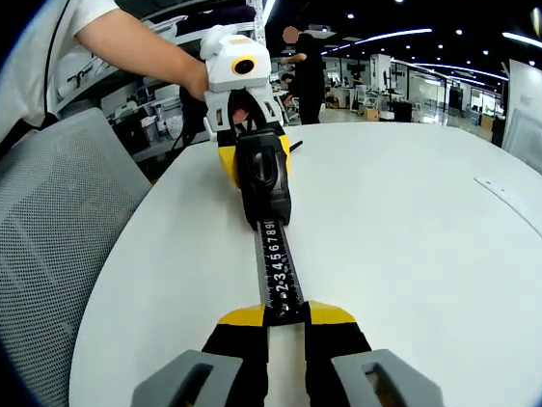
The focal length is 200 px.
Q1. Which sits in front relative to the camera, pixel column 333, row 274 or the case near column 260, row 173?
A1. pixel column 333, row 274

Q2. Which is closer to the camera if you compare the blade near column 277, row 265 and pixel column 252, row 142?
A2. blade near column 277, row 265

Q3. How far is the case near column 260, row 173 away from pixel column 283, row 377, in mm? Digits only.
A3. 152

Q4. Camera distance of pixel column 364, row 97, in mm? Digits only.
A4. 3940

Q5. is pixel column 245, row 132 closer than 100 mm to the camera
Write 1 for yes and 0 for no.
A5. 0

